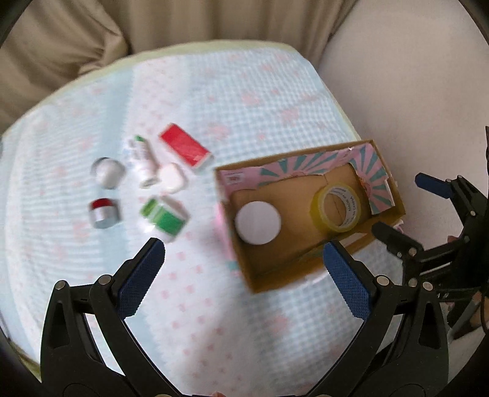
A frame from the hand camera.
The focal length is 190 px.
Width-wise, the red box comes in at 40 mm.
